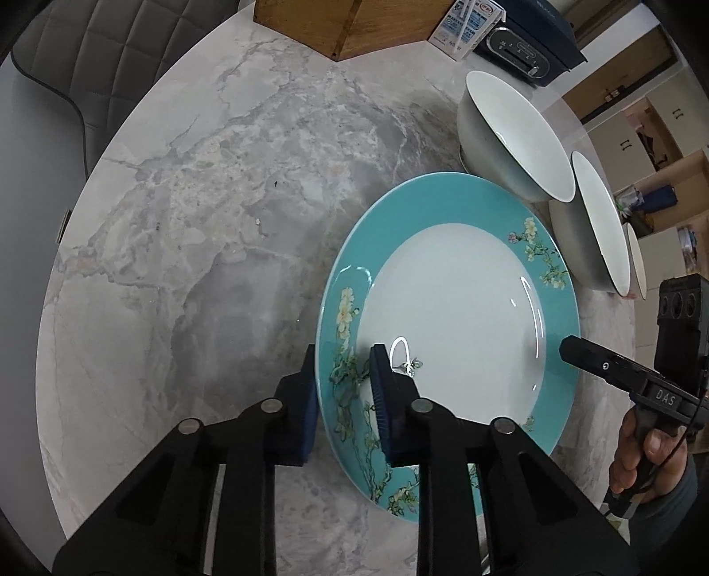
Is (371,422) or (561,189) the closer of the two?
(371,422)

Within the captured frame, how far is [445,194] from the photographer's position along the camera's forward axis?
14.8 cm

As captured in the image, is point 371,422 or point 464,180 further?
point 464,180

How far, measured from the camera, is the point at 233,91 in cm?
14.9

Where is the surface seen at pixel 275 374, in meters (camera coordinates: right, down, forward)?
(-0.034, 0.043, 0.125)

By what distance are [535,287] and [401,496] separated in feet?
0.576

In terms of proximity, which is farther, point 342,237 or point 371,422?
point 342,237

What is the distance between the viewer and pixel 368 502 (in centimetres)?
12.2

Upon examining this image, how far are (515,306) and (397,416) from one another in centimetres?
14.6

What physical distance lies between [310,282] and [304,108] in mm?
124

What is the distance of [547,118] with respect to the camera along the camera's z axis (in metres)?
0.320

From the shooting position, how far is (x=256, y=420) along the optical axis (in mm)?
70

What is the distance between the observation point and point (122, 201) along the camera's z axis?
0.374ft

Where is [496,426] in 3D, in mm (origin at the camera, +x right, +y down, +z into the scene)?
(44, 42, 65)

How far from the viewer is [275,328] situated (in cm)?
12.9

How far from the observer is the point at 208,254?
12.6 centimetres

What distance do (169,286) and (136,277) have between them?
0.021 meters

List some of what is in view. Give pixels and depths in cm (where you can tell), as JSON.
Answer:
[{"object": "small white bowl", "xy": [509, 132], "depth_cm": 18.5}, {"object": "teal-rimmed plate", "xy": [451, 310], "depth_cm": 15.6}, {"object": "grey marble table", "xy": [212, 221], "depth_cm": 13.0}, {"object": "wooden tissue box", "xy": [336, 26]}, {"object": "small carton", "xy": [469, 22]}]
